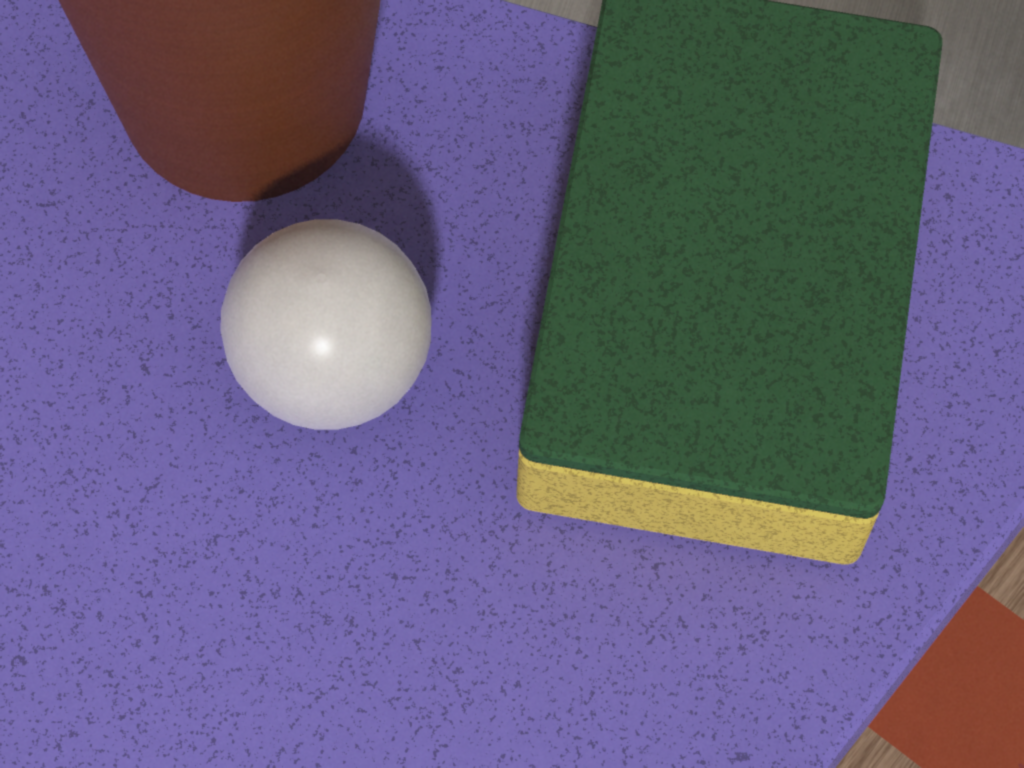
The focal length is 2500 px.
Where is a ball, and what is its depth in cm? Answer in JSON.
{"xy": [326, 324], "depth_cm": 48.7}
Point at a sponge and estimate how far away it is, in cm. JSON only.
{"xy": [733, 275], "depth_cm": 50.0}
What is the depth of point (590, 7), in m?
0.563
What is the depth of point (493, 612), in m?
0.507
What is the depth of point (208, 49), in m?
0.467
